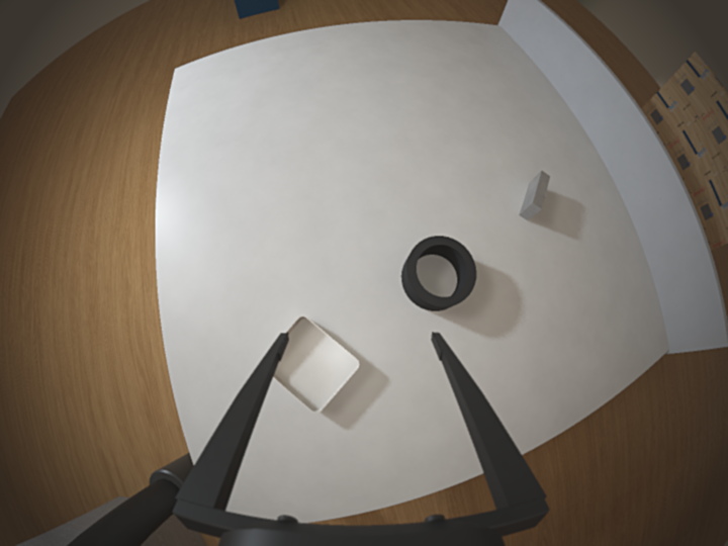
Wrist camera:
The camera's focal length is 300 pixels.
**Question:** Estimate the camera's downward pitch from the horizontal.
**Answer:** 75°

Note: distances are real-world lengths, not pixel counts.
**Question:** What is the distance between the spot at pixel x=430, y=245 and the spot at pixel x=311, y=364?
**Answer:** 0.24 m

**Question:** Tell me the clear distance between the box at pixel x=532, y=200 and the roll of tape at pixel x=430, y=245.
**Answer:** 0.16 m

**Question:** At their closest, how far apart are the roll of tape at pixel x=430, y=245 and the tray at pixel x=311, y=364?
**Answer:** 0.12 m

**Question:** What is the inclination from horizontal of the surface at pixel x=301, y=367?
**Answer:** 0°

